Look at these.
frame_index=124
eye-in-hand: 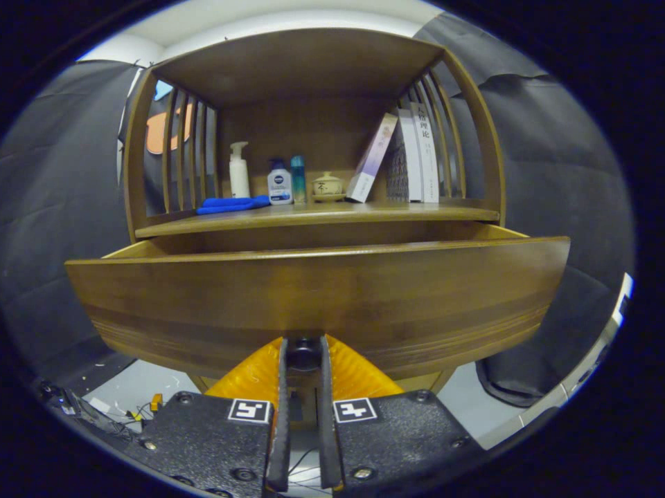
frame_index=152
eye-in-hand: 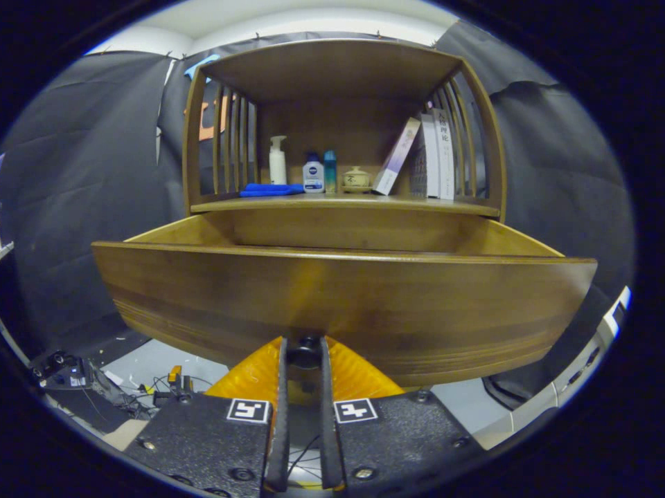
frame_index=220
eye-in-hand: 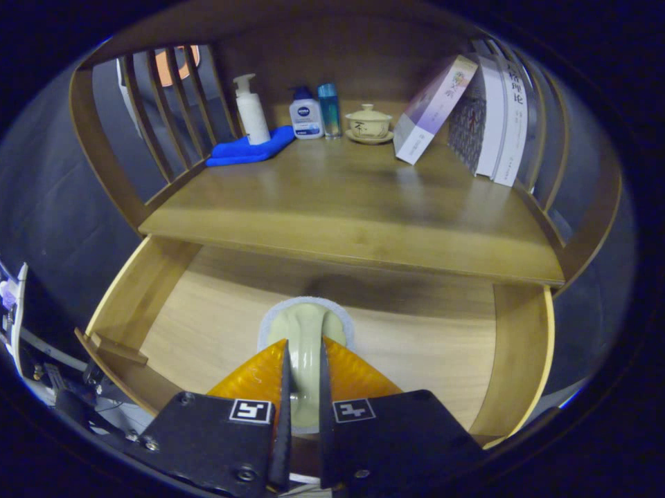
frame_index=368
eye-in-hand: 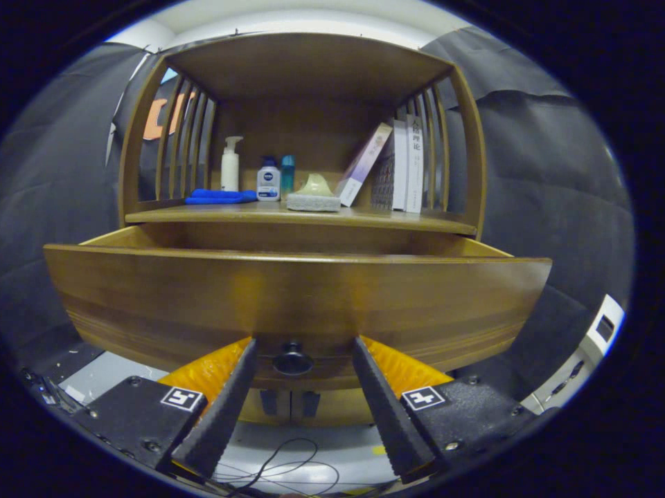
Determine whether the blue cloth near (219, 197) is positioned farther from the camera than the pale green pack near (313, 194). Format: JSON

{"answer": true}

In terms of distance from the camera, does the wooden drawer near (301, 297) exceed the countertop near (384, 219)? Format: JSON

{"answer": false}

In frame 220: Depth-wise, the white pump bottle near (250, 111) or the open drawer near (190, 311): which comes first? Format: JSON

{"answer": "open drawer"}

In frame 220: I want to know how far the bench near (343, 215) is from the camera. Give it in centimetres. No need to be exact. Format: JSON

{"answer_cm": 21}

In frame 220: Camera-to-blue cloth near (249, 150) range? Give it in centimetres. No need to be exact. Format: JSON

{"answer_cm": 33}

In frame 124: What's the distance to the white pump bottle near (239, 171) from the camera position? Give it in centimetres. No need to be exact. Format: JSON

{"answer_cm": 48}

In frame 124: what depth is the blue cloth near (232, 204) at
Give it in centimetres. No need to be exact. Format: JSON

{"answer_cm": 43}

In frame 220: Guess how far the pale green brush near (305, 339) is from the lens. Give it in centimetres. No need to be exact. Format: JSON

{"answer_cm": 13}

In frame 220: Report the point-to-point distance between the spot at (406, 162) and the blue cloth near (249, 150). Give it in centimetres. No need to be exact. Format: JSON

{"answer_cm": 26}

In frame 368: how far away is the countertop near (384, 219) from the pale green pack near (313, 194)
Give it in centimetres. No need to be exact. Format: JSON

{"answer_cm": 10}

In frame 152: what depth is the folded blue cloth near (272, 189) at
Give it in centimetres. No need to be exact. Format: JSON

{"answer_cm": 52}

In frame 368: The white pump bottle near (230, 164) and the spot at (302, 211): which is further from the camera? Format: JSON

{"answer": "white pump bottle near (230, 164)"}

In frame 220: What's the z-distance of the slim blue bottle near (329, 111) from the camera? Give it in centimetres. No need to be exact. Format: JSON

{"answer_cm": 34}

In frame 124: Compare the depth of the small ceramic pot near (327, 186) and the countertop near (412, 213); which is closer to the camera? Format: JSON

{"answer": "countertop"}

